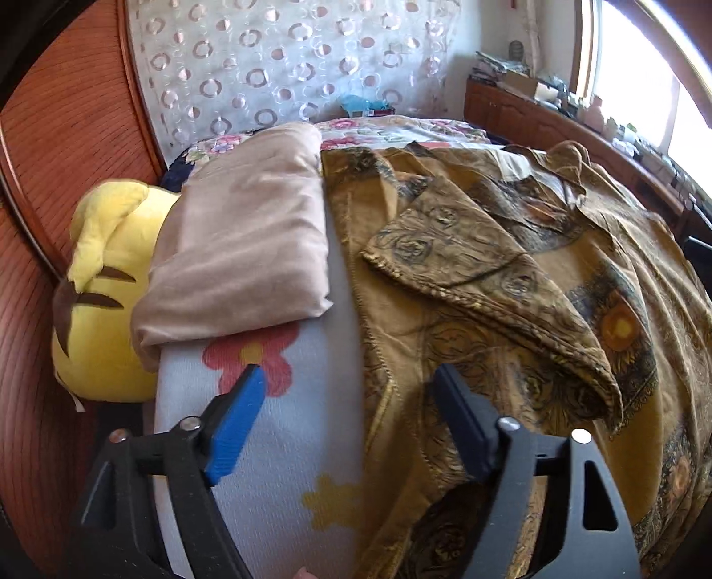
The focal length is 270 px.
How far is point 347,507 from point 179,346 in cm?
11.8

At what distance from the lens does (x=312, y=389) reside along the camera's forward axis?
11.8cm

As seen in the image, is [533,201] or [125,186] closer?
[533,201]

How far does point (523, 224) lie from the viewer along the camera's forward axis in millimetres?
183

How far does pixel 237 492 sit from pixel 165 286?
0.115 metres

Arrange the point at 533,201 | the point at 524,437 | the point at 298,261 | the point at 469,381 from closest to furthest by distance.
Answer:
the point at 524,437, the point at 469,381, the point at 298,261, the point at 533,201

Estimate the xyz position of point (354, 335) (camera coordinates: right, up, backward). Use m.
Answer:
(0.003, -0.017, -0.133)

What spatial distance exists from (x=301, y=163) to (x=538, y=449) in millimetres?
223

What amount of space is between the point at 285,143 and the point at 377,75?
183.4cm

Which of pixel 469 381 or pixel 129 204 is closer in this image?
pixel 469 381

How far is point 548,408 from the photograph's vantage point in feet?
0.330

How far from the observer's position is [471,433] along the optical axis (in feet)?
0.230

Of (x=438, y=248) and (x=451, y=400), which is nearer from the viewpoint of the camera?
(x=451, y=400)

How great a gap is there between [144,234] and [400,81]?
190.5cm

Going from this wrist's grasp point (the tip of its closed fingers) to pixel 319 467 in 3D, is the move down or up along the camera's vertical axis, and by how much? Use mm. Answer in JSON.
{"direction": "down", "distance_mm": 33}

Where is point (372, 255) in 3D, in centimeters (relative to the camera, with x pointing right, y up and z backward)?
(1.3, 2.5, -15.3)

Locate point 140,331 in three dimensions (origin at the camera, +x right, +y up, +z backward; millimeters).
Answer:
(-121, -19, -126)

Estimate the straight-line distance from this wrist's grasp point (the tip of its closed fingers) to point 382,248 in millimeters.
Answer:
72

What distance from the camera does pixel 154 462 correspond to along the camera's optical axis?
2.18 inches

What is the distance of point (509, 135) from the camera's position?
1322mm

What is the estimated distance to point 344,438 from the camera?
0.104 metres

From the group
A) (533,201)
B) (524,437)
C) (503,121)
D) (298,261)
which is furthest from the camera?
(503,121)

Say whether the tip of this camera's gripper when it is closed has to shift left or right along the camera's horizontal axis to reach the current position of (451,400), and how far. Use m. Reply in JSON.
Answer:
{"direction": "right", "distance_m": 0.036}

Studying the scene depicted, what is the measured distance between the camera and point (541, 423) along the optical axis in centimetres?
9.7

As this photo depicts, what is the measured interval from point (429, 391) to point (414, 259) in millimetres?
74

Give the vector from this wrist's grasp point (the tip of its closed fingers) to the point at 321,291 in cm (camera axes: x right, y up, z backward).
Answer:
(-1.3, 3.9, -0.5)

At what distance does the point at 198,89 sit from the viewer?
46.40 inches
